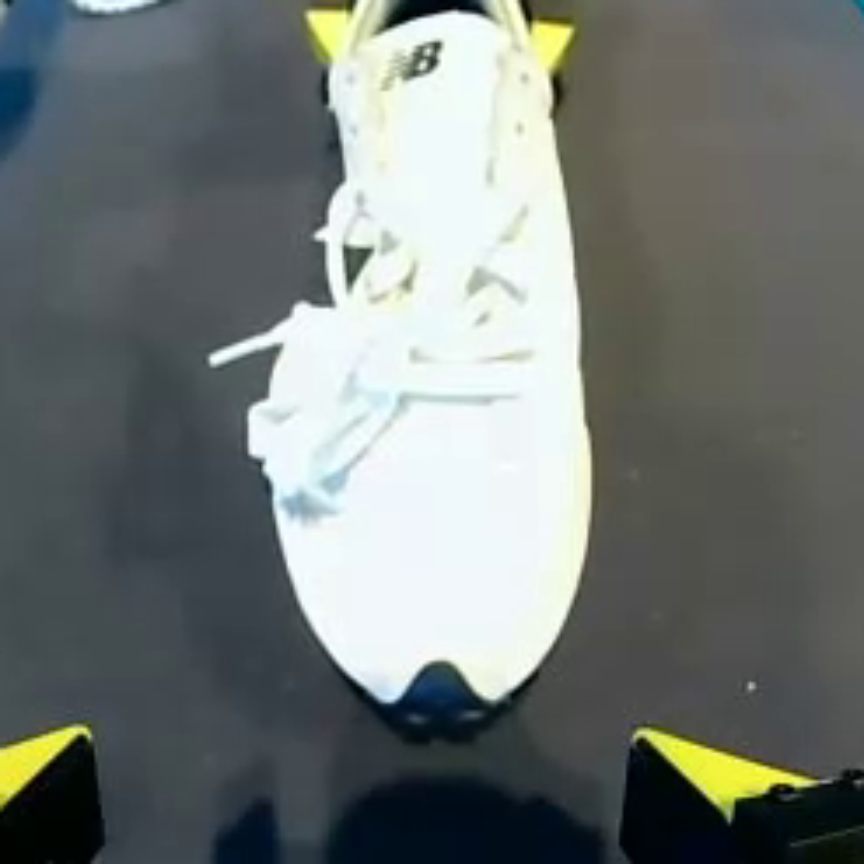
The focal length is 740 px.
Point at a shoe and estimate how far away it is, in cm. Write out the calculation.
Location: (421, 421)
Endpoints: (278, 326), (575, 301)
Size in the image = √((575 - 278)² + (326 - 301)²) = 298 px
Actual size ≈ 8.4 cm
Distance from the camera = focal length × actual size / size in the image = 740 × 8.4 / 298 = 20.9 cm
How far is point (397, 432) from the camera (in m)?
0.192
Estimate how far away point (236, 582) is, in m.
0.259
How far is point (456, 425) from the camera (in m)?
0.191
